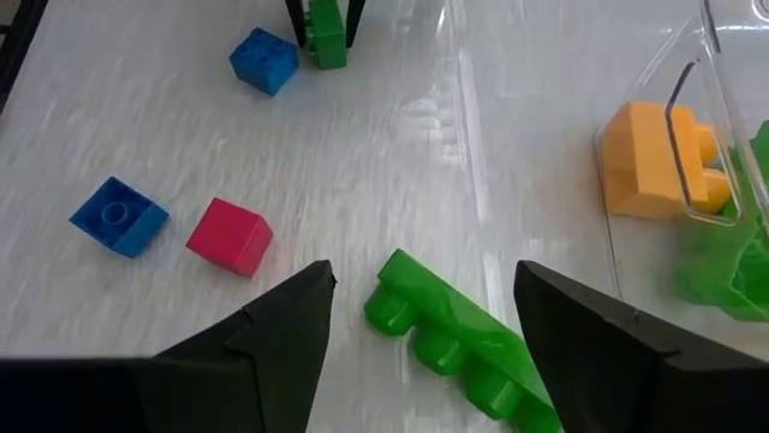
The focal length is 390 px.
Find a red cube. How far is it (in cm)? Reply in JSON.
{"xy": [231, 236], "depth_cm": 20.1}
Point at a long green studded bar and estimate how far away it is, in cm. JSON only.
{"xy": [451, 337], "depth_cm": 19.0}
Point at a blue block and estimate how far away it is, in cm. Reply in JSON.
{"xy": [118, 217], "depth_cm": 21.1}
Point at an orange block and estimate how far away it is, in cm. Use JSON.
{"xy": [655, 162], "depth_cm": 22.4}
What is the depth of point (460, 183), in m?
0.25
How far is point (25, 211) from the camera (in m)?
0.23
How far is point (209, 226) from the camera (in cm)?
20.2
